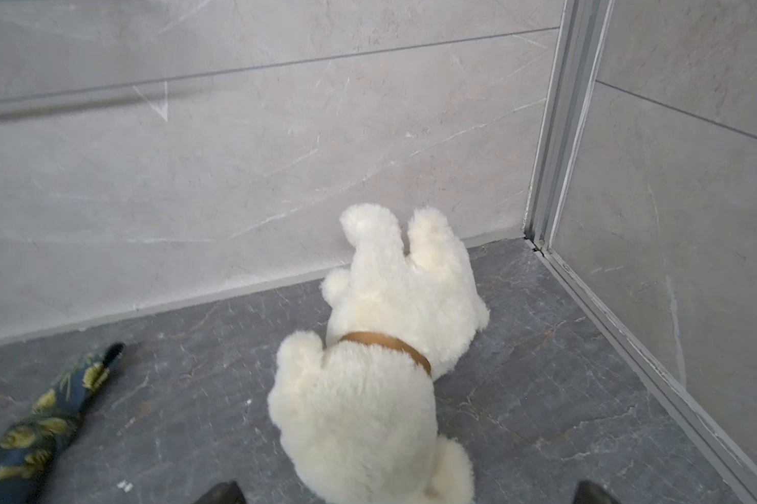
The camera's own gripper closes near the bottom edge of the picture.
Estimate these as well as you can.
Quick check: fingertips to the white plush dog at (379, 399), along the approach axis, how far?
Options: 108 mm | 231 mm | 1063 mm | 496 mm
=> 108 mm
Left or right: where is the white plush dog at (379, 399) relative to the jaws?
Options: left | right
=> left
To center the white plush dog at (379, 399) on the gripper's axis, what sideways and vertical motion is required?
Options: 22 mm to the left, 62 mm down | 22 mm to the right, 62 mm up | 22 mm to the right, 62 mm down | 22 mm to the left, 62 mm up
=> 22 mm to the left, 62 mm down
